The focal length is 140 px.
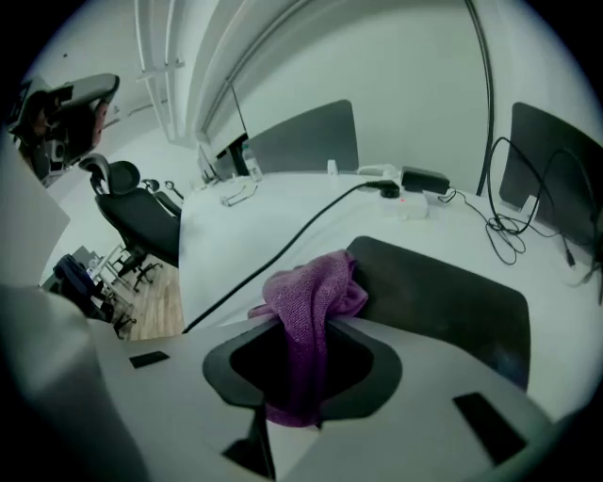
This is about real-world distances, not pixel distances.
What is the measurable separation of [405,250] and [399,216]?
0.087 metres

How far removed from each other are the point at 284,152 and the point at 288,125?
0.136m

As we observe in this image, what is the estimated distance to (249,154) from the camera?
0.677 metres

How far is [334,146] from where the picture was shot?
1.460 feet

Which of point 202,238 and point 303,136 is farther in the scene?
point 303,136

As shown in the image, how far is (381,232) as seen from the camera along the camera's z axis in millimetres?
210

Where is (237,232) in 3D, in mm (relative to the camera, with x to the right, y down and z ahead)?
(-161, -19, 324)

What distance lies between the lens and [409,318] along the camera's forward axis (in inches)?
4.13

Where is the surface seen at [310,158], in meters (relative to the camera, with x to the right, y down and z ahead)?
(0.024, -0.344, 0.553)

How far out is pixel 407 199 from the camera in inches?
8.55

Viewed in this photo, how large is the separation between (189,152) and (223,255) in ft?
12.312

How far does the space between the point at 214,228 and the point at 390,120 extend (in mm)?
701

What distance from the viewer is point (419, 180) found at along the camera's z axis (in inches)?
8.19

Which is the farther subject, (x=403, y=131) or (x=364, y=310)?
(x=403, y=131)

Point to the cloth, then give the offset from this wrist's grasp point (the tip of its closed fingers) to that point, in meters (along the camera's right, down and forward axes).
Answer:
(311, 296), offset (0.012, -0.013, -0.010)

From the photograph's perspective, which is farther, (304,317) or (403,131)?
(403,131)

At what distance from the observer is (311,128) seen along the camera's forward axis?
457mm

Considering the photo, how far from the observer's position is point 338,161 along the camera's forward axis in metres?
0.475
